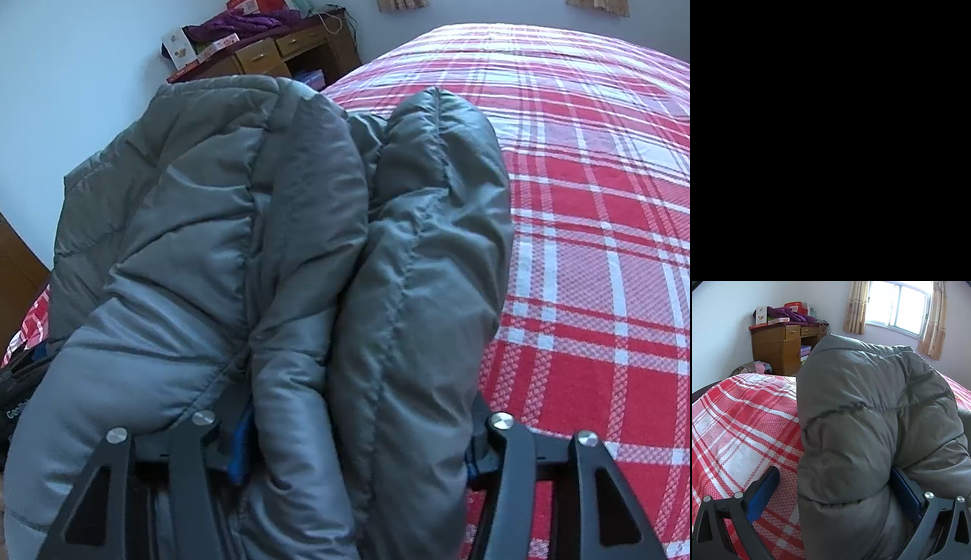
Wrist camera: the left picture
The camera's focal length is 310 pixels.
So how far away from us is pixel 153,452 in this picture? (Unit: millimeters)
roughly 63 millimeters
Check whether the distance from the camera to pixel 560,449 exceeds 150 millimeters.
no
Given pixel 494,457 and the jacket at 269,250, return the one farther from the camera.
the jacket at 269,250
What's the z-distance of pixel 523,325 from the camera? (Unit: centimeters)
roughly 11.3 centimeters
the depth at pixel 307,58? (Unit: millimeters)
roughly 1644 millimeters
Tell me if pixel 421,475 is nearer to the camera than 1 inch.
no
